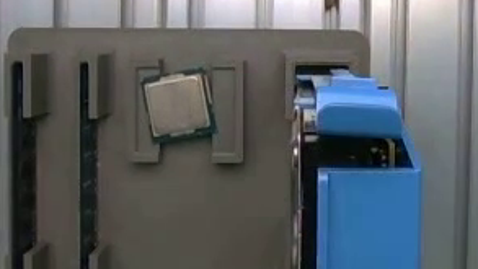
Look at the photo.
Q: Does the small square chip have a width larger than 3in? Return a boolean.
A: false
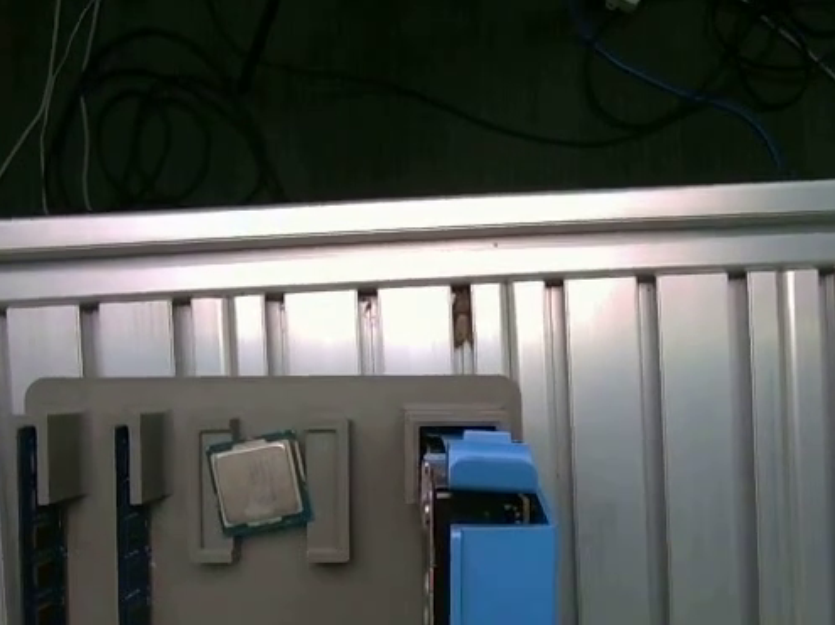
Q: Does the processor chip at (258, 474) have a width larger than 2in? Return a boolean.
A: false
